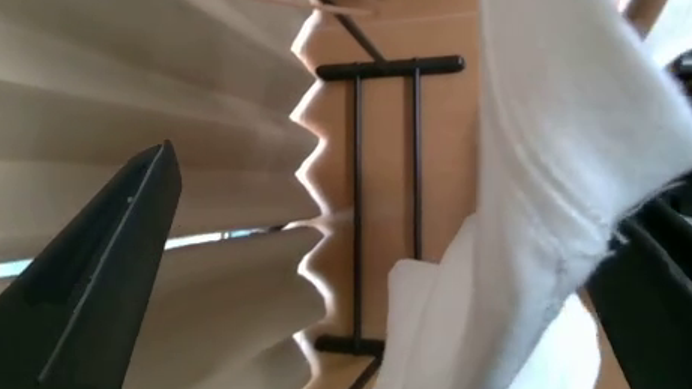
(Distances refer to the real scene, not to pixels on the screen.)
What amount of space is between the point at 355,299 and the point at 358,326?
7.3cm

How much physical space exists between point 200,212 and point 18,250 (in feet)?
1.168

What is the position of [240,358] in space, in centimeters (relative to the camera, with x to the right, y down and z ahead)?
(-20.7, 32.0, 96.2)

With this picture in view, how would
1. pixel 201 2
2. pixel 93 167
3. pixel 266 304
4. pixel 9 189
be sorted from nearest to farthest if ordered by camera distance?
pixel 9 189, pixel 93 167, pixel 201 2, pixel 266 304

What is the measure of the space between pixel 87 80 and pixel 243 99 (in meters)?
0.467

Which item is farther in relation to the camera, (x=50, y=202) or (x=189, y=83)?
(x=189, y=83)

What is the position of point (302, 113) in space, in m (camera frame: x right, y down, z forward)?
(-0.123, -0.228, 1.358)

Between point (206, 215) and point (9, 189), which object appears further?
point (206, 215)

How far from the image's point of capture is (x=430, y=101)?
4.201 feet

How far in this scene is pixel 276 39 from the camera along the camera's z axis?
1156mm

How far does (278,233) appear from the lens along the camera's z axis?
44.97 inches

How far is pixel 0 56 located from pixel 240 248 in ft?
1.848

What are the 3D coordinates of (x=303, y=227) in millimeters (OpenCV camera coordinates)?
(-112, 85, 1285)

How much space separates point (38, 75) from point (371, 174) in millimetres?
897

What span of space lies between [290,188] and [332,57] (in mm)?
393

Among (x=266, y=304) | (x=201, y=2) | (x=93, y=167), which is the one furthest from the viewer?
(x=266, y=304)

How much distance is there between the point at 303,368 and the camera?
1.297 m

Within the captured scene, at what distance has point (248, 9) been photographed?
1.004 metres

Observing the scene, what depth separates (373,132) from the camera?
1.326 meters

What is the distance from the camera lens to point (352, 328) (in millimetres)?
1336

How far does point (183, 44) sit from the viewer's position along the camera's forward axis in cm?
81.6

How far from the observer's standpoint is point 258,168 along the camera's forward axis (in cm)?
111.9

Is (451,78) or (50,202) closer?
(50,202)
